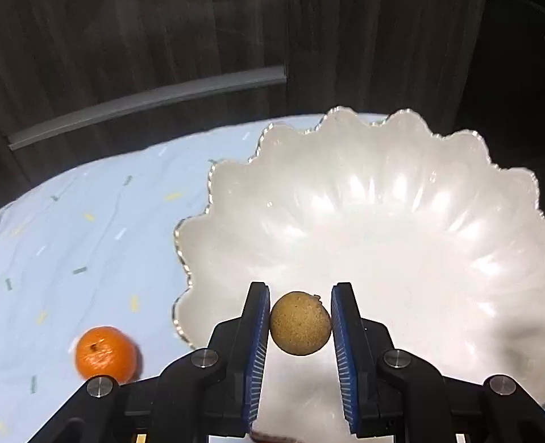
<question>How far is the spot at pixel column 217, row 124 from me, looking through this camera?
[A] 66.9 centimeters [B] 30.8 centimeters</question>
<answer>A</answer>
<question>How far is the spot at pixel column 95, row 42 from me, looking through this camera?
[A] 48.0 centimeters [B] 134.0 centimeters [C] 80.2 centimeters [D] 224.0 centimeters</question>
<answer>A</answer>
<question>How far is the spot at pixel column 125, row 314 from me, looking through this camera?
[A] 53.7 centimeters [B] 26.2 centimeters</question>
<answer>B</answer>
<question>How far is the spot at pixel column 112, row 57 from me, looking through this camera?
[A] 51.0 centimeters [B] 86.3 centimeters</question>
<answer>A</answer>
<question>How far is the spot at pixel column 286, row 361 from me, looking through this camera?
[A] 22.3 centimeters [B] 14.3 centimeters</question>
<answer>A</answer>
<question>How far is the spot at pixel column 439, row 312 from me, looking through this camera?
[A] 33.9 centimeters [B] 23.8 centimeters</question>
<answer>B</answer>
